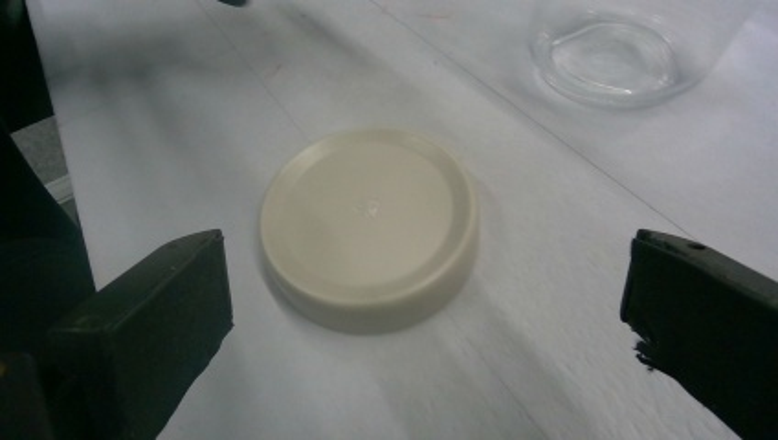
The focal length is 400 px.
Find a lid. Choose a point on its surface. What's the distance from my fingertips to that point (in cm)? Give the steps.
Where the fingertips would meet: at (419, 242), depth ≈ 11.2 cm
Lid: at (367, 224), depth ≈ 14.3 cm
Ahead = object depth - fingertip depth = 14.3 - 11.2 = 3.1 cm
Right of the fingertips ≈ -1.6 cm
Down from the fingertips ≈ -0.5 cm
Distance = sqrt(ahead^2 + right^2 + down^2) = sqrt(3.1^2 + (-1.6)^2 + (-0.5)^2) = 3.5 cm
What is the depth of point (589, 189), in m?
0.166
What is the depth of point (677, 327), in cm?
7.3
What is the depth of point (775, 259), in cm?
14.2
